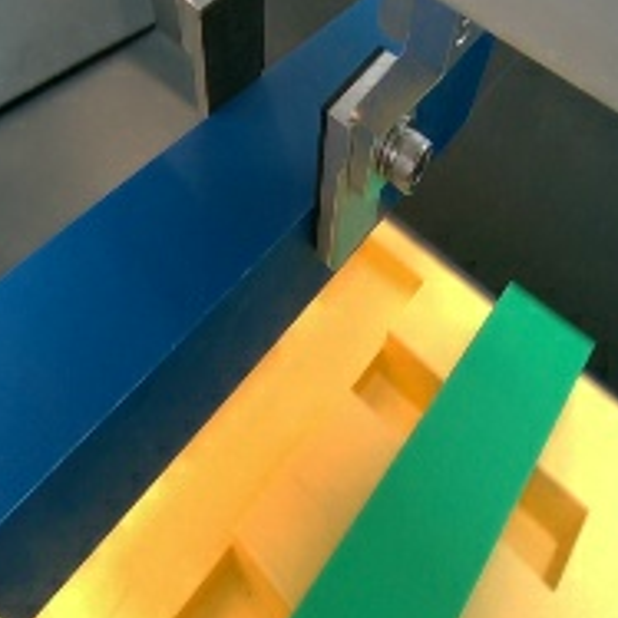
### Relative to the camera, is the spot at (38,269) nearer than the spot at (368,556)? (yes/no)
Yes

### Identify whichever of the spot at (186,123) and the spot at (143,540) lies farther from the camera.
spot at (186,123)

### Which is more close to camera, the spot at (523,556) or the spot at (546,100)?
spot at (523,556)

### Distance of the spot at (411,213) from camera < 900 mm? (yes/no)
Yes

### The spot at (38,269) from the spot at (143,540), distance, in mm? Just the number.
113

### What's the straight distance from the spot at (411,213) over to the spot at (368,556), in mm? Just the number.
225

